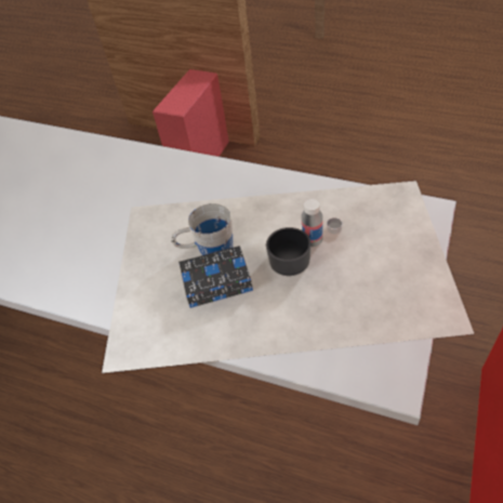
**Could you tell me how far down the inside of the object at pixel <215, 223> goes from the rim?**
Approximately 0.077 m.

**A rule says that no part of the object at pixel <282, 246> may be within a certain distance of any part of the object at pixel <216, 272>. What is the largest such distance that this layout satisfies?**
Approximately 0.045 m.

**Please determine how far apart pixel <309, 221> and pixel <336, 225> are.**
Approximately 0.105 m.

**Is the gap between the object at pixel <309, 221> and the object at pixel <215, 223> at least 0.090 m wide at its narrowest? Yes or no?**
Yes.

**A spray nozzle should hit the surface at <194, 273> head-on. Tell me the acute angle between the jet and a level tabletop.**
Approximately 90 deg.

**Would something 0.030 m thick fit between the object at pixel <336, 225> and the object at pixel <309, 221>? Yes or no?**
No.

